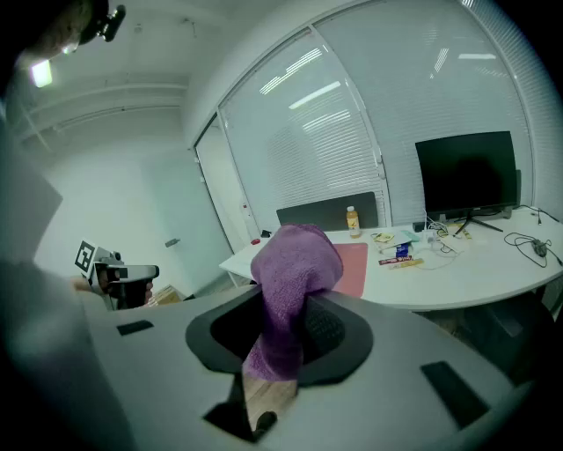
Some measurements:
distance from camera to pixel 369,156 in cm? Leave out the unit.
64.1
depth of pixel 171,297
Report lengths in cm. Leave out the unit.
130.7
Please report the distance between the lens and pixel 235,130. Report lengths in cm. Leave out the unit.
115.1
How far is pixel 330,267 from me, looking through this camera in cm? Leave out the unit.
10.1
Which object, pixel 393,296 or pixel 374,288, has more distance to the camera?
pixel 374,288
